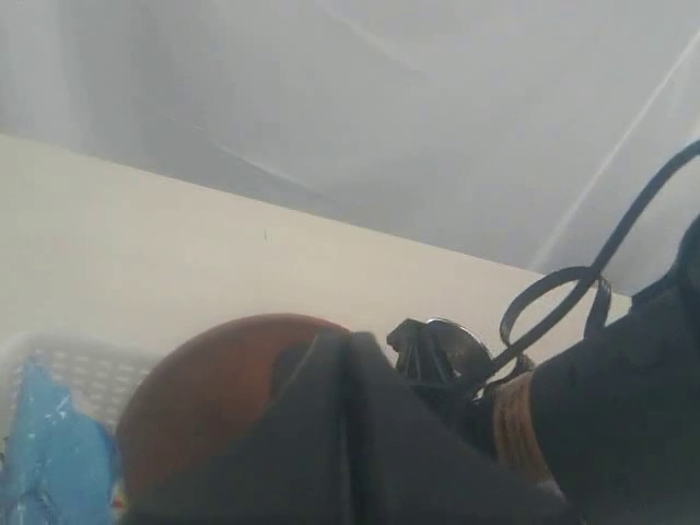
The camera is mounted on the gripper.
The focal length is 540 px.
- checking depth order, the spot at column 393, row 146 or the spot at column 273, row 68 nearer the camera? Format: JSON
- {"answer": "spot at column 273, row 68"}
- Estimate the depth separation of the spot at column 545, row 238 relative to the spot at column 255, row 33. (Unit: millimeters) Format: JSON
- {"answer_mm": 412}
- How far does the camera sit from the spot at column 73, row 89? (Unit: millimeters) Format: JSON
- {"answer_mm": 588}
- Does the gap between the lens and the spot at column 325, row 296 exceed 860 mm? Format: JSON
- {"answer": false}
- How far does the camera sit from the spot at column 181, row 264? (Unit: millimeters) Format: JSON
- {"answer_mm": 520}
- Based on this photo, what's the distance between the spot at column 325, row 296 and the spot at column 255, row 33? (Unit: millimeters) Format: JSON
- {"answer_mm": 312}
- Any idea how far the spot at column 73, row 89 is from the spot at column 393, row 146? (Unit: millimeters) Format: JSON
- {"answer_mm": 413}
